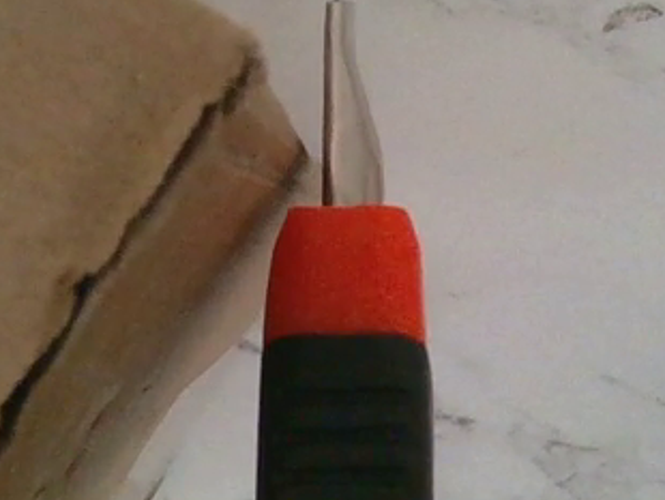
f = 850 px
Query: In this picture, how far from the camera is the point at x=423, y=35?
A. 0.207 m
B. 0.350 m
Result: A
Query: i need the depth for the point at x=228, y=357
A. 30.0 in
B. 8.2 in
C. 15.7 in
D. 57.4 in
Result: B
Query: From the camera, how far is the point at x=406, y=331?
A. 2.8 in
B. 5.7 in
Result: A
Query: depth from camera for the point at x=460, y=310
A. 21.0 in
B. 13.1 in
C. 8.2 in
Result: C
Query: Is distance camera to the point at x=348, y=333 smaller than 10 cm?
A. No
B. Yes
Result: B
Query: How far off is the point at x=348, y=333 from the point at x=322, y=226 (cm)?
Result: 1.0 cm
